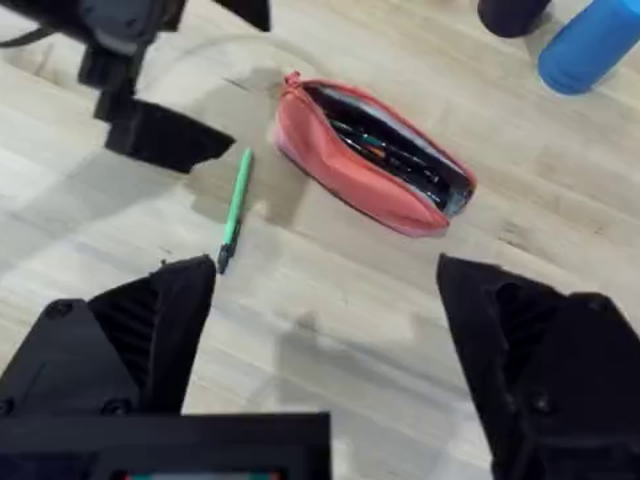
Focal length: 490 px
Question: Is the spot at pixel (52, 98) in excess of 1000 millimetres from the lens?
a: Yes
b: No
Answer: b

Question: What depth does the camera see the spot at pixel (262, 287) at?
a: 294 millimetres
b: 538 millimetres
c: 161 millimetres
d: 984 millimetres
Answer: b

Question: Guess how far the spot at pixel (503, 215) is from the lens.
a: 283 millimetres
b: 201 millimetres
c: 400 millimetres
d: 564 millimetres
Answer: d

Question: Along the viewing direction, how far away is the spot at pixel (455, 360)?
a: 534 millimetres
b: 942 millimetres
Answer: a

